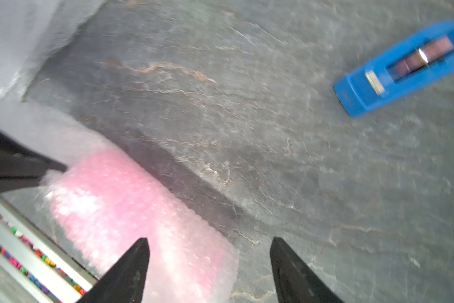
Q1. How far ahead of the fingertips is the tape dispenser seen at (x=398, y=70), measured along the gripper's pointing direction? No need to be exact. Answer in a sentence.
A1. The fingertips would draw even with the tape dispenser seen at (x=398, y=70) after a forward move of 16 centimeters.

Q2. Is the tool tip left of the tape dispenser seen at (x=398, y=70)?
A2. yes

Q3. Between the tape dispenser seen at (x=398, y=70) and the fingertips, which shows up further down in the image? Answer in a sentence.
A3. In the image, the fingertips appear further down.

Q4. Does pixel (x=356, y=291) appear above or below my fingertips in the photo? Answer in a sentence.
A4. Pixel (x=356, y=291) appears below the fingertips in the photo.

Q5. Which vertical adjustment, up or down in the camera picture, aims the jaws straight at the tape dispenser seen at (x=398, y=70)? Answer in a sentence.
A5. To aim directly at the tape dispenser seen at (x=398, y=70), the end effector must shift, in its own camera frame, up.

